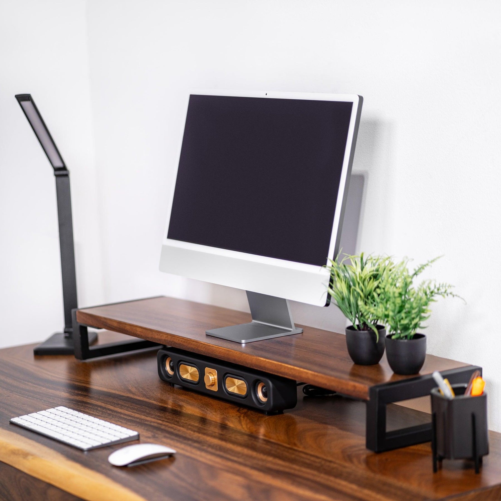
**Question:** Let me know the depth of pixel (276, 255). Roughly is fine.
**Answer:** approximately 6ft

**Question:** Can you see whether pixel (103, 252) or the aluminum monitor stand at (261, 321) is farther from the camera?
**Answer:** pixel (103, 252)

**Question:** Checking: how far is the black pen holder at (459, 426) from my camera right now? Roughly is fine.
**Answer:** approximately 5ft

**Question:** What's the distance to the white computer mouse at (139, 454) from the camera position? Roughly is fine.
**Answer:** approximately 5ft

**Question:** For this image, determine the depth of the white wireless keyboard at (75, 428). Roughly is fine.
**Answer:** approximately 5ft

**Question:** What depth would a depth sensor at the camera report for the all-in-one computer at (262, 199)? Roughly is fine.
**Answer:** approximately 6ft

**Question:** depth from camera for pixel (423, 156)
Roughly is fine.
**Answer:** approximately 6ft

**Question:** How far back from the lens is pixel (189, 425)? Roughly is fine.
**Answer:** approximately 5ft

